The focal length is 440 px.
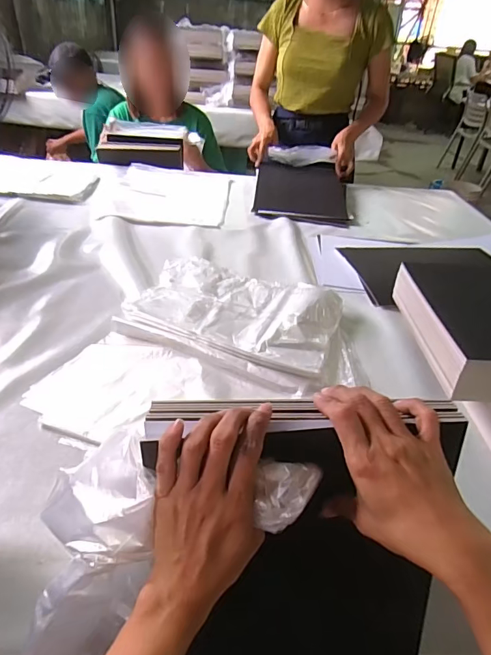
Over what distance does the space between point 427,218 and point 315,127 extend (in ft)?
1.444

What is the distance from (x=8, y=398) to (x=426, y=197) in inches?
50.59

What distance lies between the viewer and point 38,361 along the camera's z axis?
62.3 cm

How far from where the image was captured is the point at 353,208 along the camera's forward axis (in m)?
1.227

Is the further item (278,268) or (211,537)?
(278,268)

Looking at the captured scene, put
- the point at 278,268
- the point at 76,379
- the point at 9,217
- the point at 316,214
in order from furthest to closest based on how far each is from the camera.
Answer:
1. the point at 316,214
2. the point at 9,217
3. the point at 278,268
4. the point at 76,379

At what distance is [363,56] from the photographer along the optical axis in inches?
49.60

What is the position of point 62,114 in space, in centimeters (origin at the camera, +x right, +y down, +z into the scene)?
(-96.0, -111.3, 228.1)

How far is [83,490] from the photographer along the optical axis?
1.129ft

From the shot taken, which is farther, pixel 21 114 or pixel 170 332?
pixel 21 114

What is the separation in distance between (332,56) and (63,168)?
2.702 feet

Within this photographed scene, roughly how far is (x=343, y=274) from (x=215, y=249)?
280 millimetres

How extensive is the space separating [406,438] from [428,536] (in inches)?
2.56

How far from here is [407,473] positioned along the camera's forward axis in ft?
0.985

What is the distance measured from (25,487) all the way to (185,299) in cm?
37.5

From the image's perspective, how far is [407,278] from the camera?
677 mm

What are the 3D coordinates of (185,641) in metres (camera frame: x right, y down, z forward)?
(-0.040, 0.213, 0.295)

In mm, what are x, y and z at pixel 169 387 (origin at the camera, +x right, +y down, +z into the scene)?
(-102, 81, 587)

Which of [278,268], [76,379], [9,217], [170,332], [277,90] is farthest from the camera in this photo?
[277,90]

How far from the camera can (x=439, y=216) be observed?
1.314 m

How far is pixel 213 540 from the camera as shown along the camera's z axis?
0.980 feet

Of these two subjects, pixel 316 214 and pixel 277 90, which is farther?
pixel 277 90

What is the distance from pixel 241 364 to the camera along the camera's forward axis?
62.5 cm
